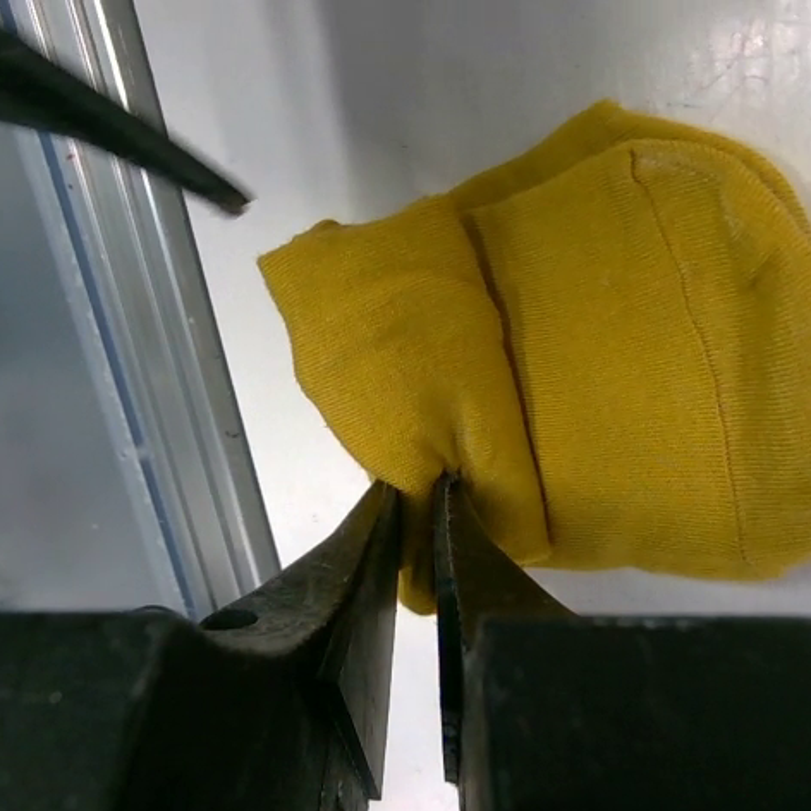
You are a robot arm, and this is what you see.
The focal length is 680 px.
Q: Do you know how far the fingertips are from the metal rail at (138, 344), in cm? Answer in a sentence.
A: Distance is 16.6 centimeters.
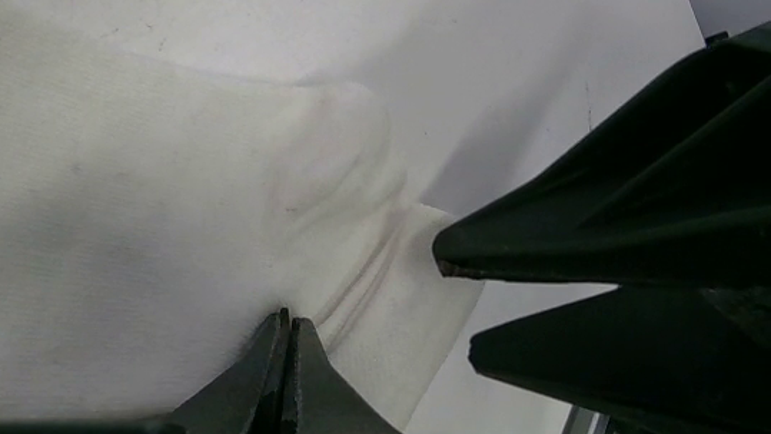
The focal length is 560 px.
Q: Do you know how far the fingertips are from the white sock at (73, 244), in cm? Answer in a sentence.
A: Distance is 5.8 centimeters.
